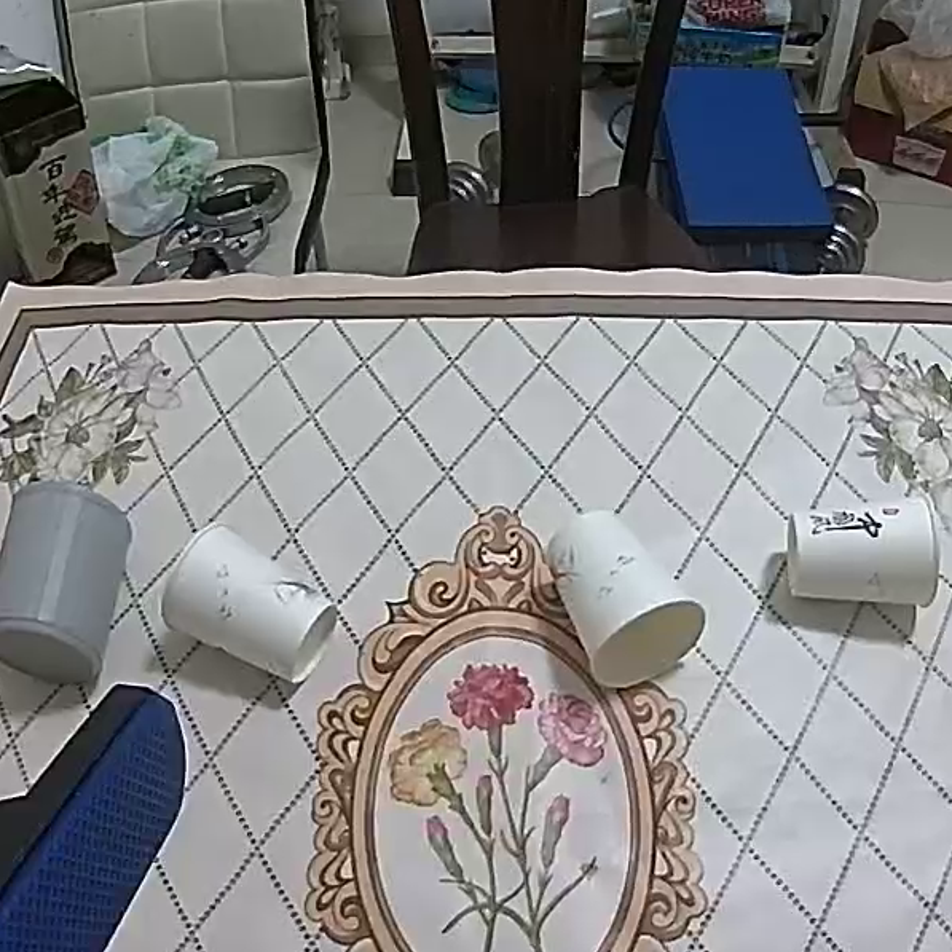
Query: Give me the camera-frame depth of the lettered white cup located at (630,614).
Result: About 52.9cm.
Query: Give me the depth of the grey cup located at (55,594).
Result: About 50.4cm.
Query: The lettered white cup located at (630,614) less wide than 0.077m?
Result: Yes.
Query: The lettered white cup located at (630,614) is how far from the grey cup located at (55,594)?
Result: About 33.3cm.
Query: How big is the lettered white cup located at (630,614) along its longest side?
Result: About 10.3cm.
